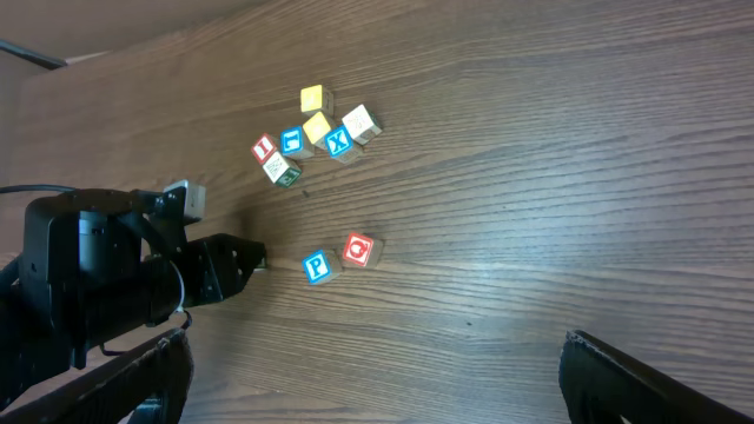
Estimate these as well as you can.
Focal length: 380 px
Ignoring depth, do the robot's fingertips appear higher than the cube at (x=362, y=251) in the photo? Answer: No.
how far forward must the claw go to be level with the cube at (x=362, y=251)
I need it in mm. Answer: Roughly 281 millimeters.
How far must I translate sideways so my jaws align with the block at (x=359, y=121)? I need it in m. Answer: Roughly 0.018 meters left.
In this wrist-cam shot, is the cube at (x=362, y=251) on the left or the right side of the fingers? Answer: Left, that's it.
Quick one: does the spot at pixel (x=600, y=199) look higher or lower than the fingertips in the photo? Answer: The spot at pixel (x=600, y=199) is higher in the photo.
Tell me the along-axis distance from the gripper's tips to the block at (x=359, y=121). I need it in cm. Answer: About 36.1 centimeters, forward only.
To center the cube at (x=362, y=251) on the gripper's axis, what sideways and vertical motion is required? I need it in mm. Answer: Move 14 millimeters left and 138 millimeters down.
